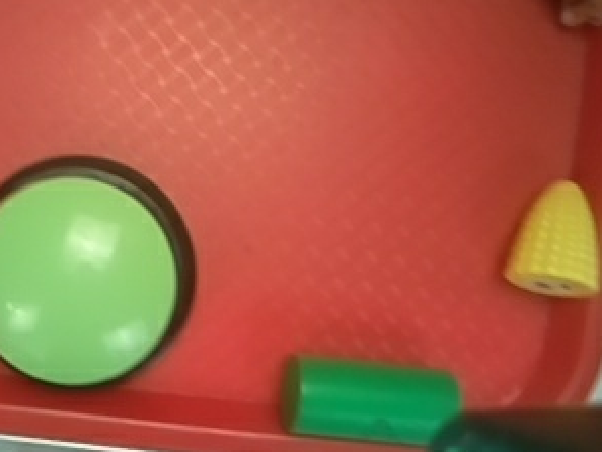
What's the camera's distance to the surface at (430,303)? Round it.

It's 27 centimeters away.

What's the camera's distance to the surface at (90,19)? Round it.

It's 24 centimeters away.

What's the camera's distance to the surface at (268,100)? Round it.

It's 26 centimeters away.

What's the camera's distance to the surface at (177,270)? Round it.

It's 22 centimeters away.

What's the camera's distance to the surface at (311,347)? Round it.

It's 26 centimeters away.

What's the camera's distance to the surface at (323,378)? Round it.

It's 24 centimeters away.

